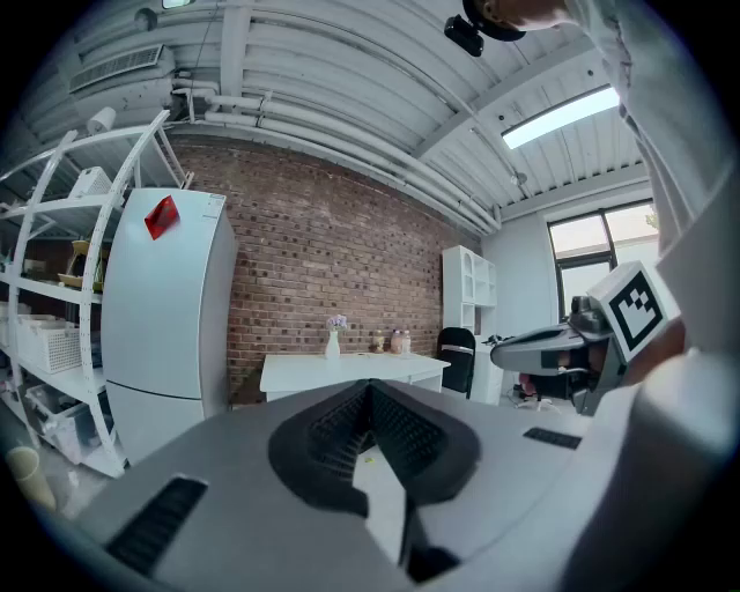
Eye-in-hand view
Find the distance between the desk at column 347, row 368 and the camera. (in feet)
3.4 ft
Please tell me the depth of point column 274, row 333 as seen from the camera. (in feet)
3.8 ft
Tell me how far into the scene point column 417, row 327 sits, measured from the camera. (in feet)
6.0 ft
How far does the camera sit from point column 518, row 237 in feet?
7.4 ft
